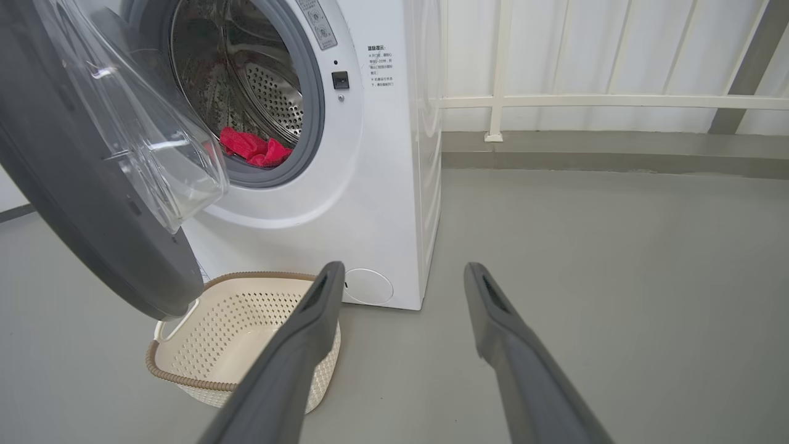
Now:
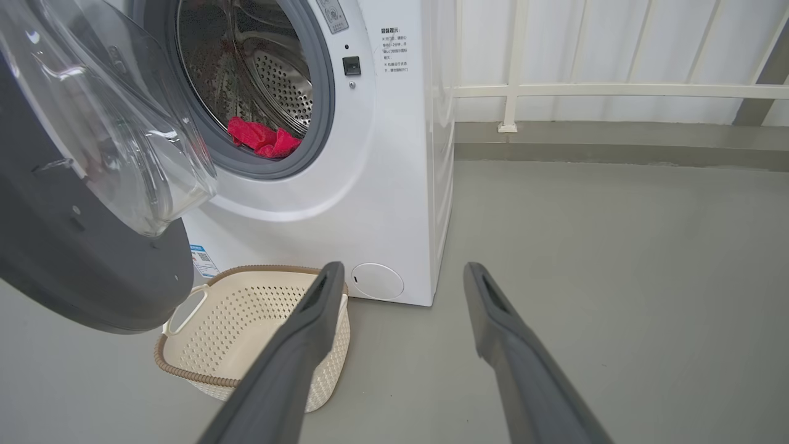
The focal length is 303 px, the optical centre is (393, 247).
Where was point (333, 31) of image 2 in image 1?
[322, 47]
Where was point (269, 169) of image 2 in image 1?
[261, 178]
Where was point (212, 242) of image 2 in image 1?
[205, 249]
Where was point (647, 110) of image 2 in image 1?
[627, 120]
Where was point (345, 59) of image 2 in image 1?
[334, 74]
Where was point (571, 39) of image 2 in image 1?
[553, 52]
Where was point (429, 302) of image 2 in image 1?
[418, 306]
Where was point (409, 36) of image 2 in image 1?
[394, 53]
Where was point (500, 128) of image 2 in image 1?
[486, 137]
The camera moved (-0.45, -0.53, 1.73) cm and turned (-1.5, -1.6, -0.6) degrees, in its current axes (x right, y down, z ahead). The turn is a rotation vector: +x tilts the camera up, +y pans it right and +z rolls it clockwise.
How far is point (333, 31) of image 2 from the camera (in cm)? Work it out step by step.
In image 1: (322, 47)
Lens distortion: small
With the camera's turn undone = (322, 47) rotated by (1.5, 1.6, 0.6) degrees = (332, 36)
Disparity in y = 36 - 31 = 5 px, too small to triangulate
Depth by eye: about 37.7 cm
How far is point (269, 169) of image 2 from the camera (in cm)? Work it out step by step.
In image 1: (261, 178)
Lens distortion: small
With the camera's turn undone = (261, 178) rotated by (1.5, 1.6, 0.6) degrees = (271, 169)
Disparity in x = 271 - 269 = 2 px, too small to triangulate
Depth by eye: about 53.2 cm
